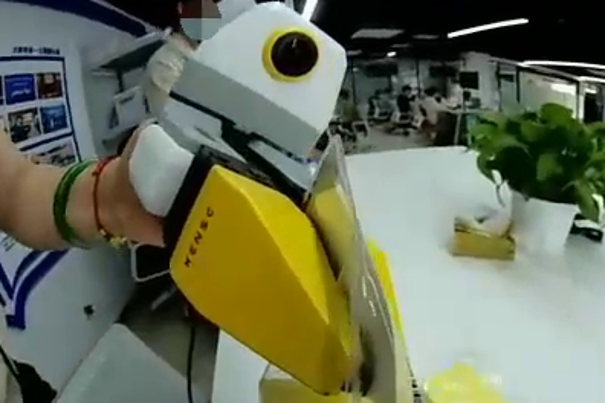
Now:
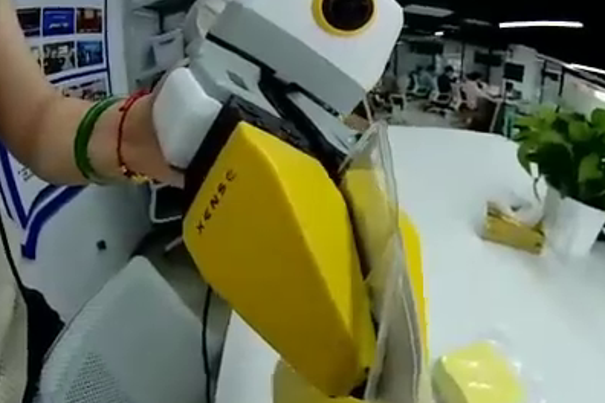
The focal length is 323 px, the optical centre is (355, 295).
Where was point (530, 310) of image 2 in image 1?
[510, 319]
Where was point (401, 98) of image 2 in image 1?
[363, 125]
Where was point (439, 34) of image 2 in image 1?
[391, 54]
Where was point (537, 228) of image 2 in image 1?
[506, 235]
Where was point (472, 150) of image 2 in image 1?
[432, 168]
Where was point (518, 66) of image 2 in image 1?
[472, 73]
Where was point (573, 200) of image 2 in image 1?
[538, 200]
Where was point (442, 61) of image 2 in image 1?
[398, 82]
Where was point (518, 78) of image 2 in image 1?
[474, 85]
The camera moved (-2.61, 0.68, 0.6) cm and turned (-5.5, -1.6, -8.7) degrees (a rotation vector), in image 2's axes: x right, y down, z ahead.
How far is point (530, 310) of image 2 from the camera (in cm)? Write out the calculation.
In image 1: (510, 319)
Lens distortion: too large to triangulate
Depth by eye ~ 45.9 cm
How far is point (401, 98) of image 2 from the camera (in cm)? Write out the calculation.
In image 1: (363, 125)
Lens distortion: too large to triangulate
Depth by eye ~ 493.7 cm
